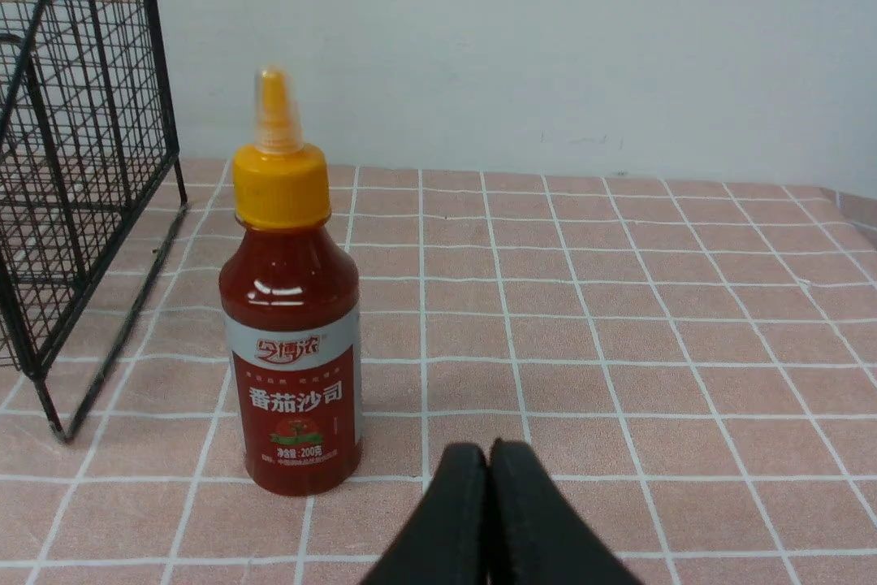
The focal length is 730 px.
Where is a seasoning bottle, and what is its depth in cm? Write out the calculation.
Location: (288, 279)
Edges: (219, 284), (358, 277)
Apparent span = √((358 - 219)² + (284 - 277)²) = 139 px
True span ≈ 5.6 cm
Depth = focal length × true span / apparent span = 730 × 5.6 / 139 = 29.4 cm
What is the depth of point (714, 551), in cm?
10.8
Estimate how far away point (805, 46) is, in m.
0.561
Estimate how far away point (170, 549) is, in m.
0.318
